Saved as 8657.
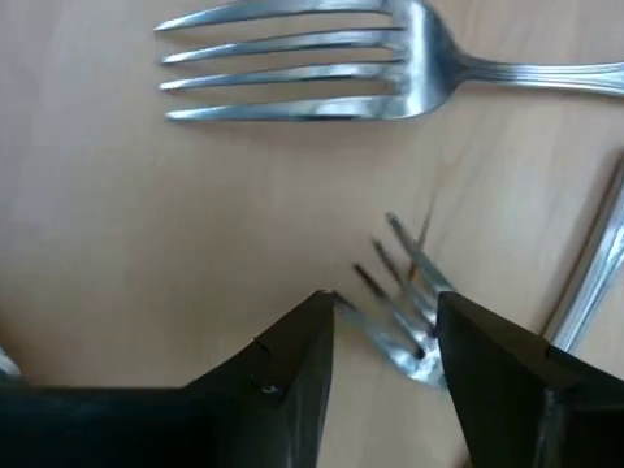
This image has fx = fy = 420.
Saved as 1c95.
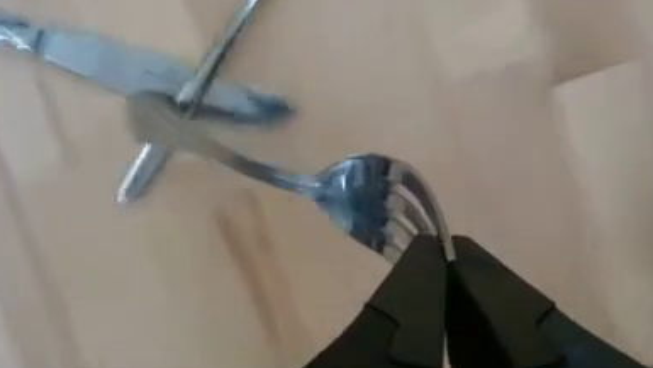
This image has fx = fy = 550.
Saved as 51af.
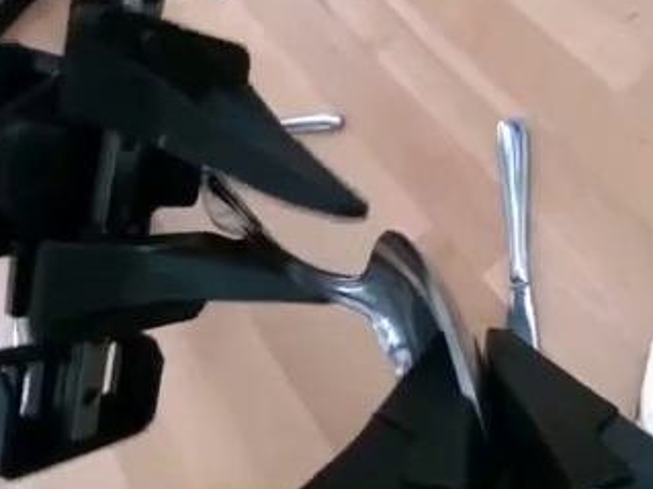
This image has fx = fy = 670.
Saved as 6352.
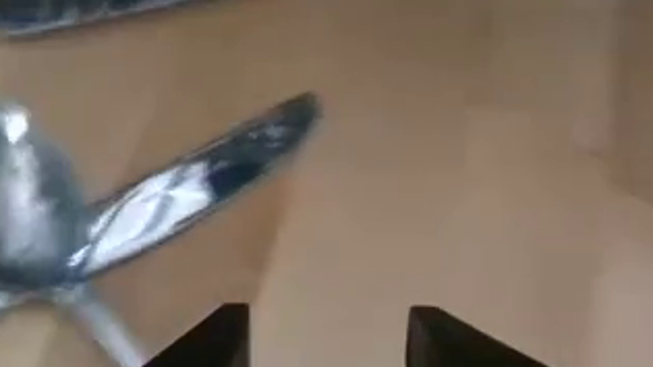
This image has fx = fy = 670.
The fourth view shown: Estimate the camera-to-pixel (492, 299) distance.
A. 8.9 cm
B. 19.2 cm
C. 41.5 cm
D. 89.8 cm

B

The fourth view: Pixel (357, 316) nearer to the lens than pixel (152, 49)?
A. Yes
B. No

A

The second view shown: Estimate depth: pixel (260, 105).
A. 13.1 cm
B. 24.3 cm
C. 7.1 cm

B

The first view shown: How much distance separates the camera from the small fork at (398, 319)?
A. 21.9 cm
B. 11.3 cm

B

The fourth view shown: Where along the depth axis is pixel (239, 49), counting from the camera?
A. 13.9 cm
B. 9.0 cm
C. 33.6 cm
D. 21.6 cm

D

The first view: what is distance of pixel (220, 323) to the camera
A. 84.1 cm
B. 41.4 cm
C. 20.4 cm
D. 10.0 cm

D

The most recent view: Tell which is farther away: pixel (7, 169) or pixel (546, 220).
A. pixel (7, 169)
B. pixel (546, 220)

B

